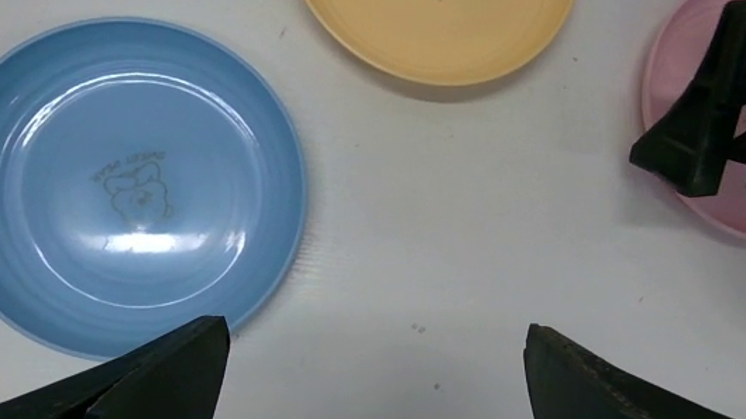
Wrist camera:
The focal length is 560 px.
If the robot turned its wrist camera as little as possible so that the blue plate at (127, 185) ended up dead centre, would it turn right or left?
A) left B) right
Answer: A) left
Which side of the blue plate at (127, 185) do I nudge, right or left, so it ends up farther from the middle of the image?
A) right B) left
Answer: A) right
